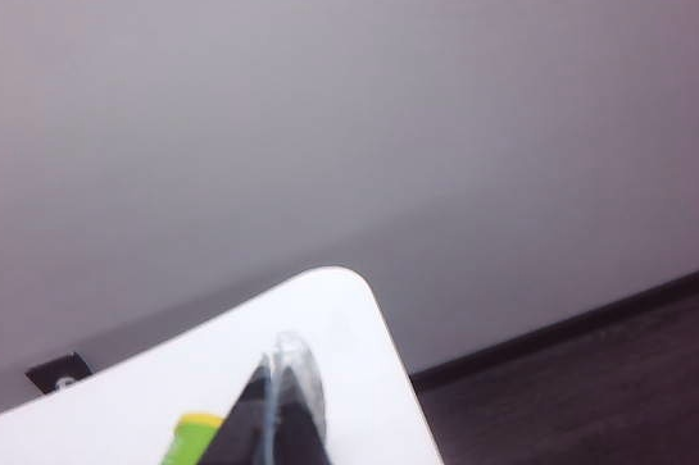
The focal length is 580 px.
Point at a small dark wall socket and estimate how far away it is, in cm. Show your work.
Location: (62, 372)
Edges: (33, 383), (85, 363)
Size in the image = √((85 - 33)² + (383 - 363)²) = 56 px
Real size ≈ 9.2 cm
Depth = focal length · real size / size in the image = 580 · 9.2 / 56 = 95.3 cm
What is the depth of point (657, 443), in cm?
101.0
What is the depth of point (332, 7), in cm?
74.6
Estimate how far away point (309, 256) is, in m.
0.962
